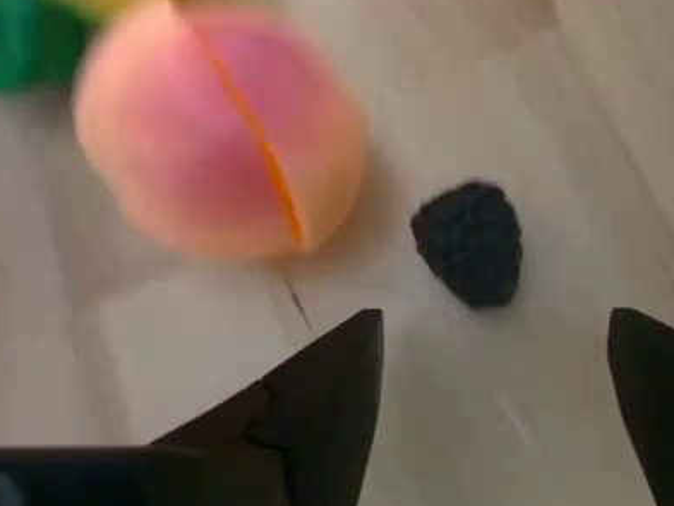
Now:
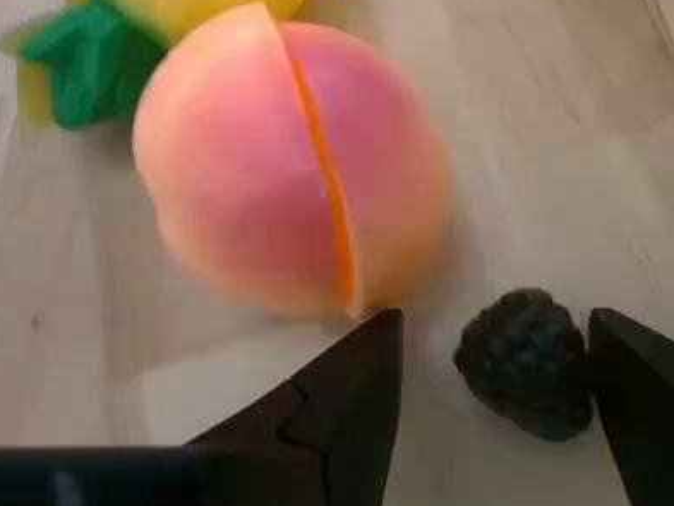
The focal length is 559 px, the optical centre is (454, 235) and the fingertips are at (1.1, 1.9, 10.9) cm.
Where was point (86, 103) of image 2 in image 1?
[15, 71]
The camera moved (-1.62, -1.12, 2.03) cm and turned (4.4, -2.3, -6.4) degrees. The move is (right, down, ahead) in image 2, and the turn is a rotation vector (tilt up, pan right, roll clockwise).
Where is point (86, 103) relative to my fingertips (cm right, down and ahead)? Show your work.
In image 1: (15, 71)
Lens distortion: small, but there's too little parallax to triangulate reliably
Estimated depth: about 11.3 cm
Right of the camera = (x - centre x) * depth / focal length = (86 - 454) * 11.3 / 559 = -7.4 cm
Down from the camera = (y - centre y) * depth / focal length = (103 - 235) * 11.3 / 559 = -2.7 cm
Offset = (right, down, depth) - fingertips = (-7.4, -2.7, 11.3) - (1.1, 1.9, 10.9) = (-8.5, -4.6, 0.4) cm
Between the fingers? no
